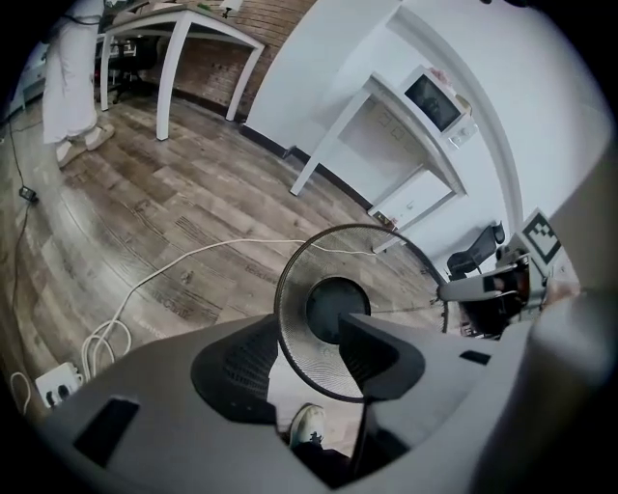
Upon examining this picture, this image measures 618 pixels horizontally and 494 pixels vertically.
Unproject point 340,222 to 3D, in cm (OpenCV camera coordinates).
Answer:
(23.4, -16.7, 103.2)

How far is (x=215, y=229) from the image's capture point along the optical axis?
51.9cm

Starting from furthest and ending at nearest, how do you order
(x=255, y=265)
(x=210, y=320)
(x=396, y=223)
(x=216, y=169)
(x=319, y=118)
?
(x=396, y=223) > (x=319, y=118) > (x=216, y=169) > (x=255, y=265) > (x=210, y=320)

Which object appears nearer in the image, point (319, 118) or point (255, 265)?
point (255, 265)

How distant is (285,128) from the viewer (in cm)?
91.2

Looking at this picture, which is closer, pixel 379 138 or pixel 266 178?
pixel 266 178

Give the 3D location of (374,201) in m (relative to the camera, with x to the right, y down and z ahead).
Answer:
(0.661, -0.443, 1.351)

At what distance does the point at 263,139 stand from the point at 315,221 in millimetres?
810

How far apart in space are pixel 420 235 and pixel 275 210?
5.491 ft

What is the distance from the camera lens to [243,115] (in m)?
1.007

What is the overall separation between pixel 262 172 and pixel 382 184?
105.7cm

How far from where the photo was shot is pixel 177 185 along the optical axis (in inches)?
19.61

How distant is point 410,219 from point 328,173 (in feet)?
3.297

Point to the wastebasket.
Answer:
[323,352]

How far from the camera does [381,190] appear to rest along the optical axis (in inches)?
49.32

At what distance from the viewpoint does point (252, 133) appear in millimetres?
957

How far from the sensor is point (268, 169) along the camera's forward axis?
911 millimetres

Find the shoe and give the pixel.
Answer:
(307, 425)

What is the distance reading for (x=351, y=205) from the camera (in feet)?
4.278
